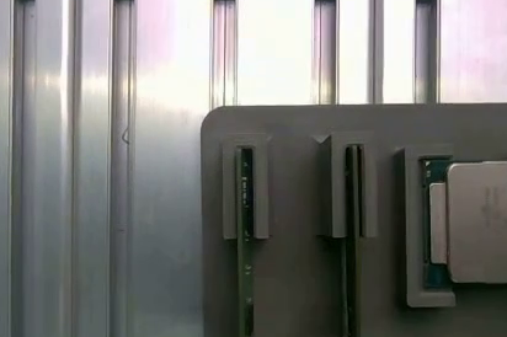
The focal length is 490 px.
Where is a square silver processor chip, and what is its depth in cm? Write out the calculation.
Location: (500, 202)
Endpoints: (501, 162), (501, 283)
Apparent size = 283 − 162 = 121 px
Real size ≈ 4.2 cm
Distance = focal length × real size ÷ apparent size = 490 × 4.2 ÷ 121 = 17.0 cm
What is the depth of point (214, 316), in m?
0.186
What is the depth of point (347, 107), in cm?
18.4
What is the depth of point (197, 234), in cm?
18.8
